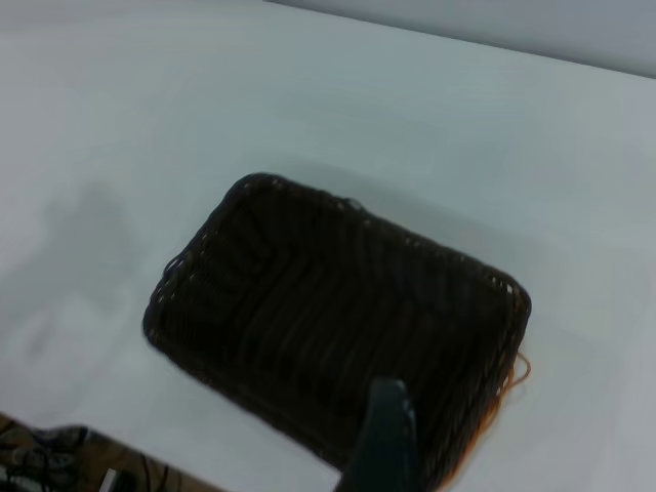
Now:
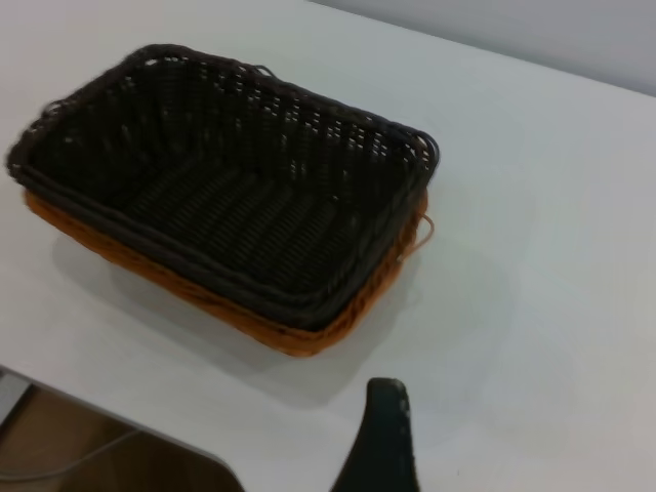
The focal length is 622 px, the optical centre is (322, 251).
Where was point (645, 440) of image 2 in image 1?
out of view
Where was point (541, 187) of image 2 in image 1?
[653, 256]
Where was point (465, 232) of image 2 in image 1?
[570, 317]
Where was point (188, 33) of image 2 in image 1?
[280, 99]
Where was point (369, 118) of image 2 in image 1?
[457, 259]
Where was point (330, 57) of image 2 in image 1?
[422, 109]
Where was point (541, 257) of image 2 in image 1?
[651, 345]
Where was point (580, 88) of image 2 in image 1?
out of view
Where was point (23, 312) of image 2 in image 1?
[175, 423]
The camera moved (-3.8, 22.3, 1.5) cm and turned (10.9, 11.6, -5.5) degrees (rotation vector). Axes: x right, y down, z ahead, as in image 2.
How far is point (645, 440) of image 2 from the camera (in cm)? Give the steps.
In image 1: out of view, so can't triangulate
Estimated depth ≈ 49.9 cm
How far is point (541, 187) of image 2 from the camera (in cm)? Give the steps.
In image 1: (653, 256)
Lens distortion: small
Without the rotation = (653, 256) rotated by (-10.9, -11.6, 5.5) degrees = (503, 395)
Parallax in y = 395 − 187 = 208 px
Pixels from centre = 395 − 251 = 144 px
Depth = (focal length × move down − pixels from centre × move ahead) / parallax = (622 × 22.3 − 144 × 1.5) / 208 = (13870.6 − 216) / 208 = 13654.6 / 208 = 65.6 cm
